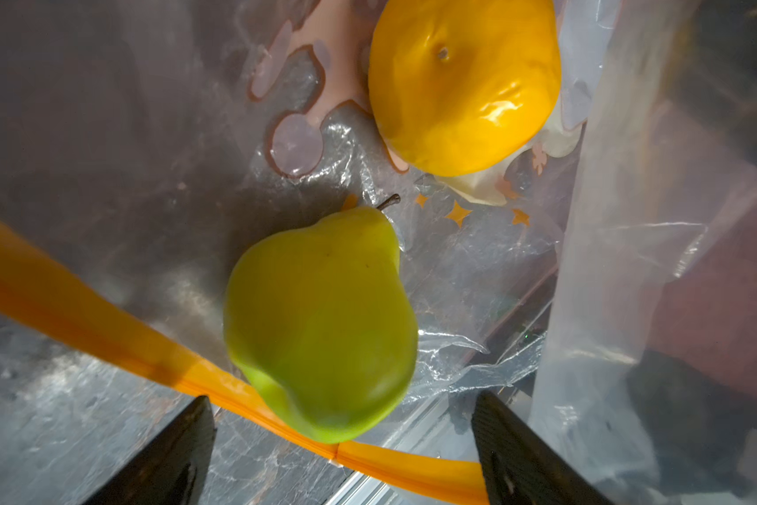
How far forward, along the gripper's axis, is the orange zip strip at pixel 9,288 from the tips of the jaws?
11 mm more.

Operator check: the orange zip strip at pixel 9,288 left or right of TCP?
Confirmed: left.

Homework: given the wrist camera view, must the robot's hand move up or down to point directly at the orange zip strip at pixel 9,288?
Looks like up.

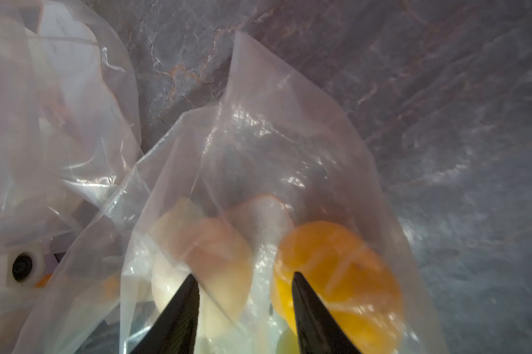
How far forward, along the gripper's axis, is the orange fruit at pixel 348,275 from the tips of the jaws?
7 mm more.

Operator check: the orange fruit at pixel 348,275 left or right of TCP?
Confirmed: right.

